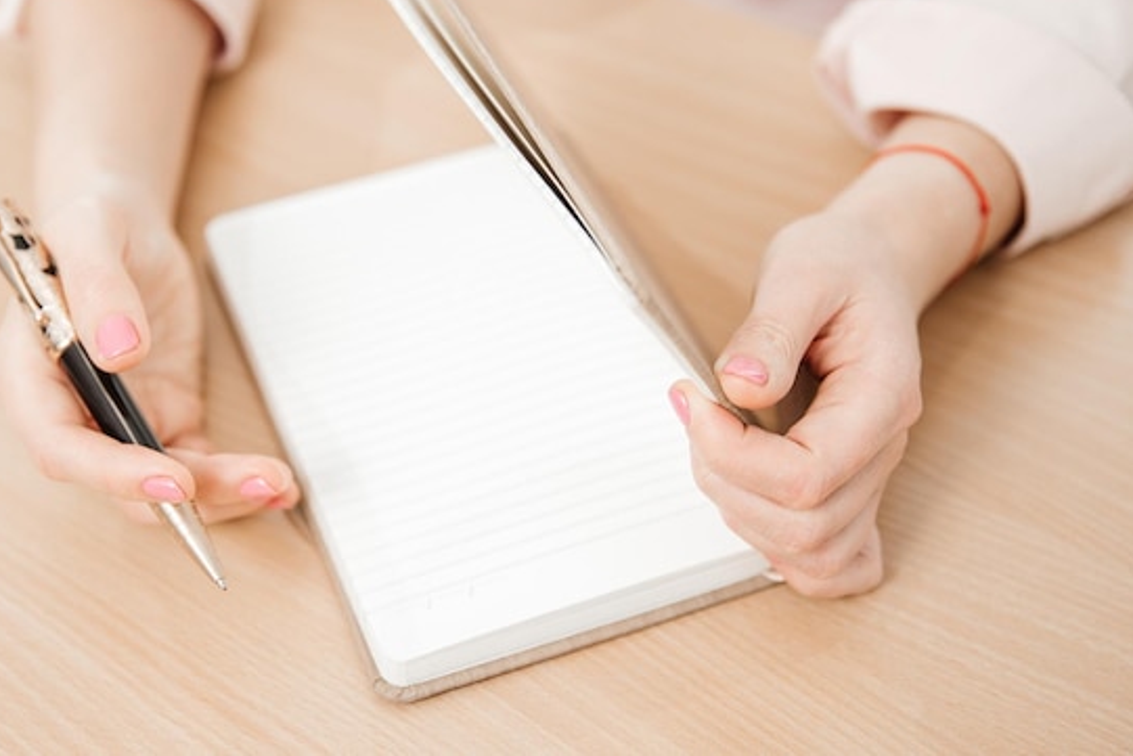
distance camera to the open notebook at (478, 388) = 0.587 meters
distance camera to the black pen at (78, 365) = 0.555 meters
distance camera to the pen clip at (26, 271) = 0.572 meters
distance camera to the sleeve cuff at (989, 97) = 0.640 meters
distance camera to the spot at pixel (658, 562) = 0.542 meters
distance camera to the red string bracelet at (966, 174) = 0.631 meters
